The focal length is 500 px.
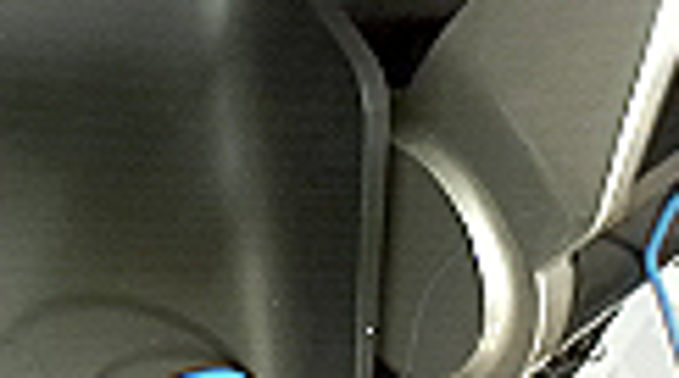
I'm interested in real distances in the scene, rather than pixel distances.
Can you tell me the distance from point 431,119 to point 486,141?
0.022 m

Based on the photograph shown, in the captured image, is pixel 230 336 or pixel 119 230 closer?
pixel 119 230

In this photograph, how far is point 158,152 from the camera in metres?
0.165

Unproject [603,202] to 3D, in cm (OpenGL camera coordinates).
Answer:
(7.1, -0.4, -13.5)

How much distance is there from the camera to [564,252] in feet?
0.477

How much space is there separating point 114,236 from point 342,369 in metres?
0.106

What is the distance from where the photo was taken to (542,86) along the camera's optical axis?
0.460 feet

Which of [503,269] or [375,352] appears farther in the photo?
[375,352]

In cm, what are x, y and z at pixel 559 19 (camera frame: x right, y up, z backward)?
(5.7, 4.4, -13.4)

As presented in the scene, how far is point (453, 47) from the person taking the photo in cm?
15.7

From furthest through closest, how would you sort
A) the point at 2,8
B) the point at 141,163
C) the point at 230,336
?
the point at 230,336 → the point at 141,163 → the point at 2,8

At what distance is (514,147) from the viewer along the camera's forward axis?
149 mm

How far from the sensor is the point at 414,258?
17.9 cm

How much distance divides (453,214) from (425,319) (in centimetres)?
4.7

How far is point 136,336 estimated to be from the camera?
17.4 cm

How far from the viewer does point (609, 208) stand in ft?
0.446

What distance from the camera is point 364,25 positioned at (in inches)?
9.46

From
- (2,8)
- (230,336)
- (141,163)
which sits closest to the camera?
(2,8)

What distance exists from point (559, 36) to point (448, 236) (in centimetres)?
6.6

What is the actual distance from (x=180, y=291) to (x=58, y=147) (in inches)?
2.59

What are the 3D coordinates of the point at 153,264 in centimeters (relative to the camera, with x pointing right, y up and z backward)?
(-6.6, -2.7, -17.2)

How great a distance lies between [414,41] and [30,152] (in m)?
0.186

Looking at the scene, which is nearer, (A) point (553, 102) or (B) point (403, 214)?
(A) point (553, 102)
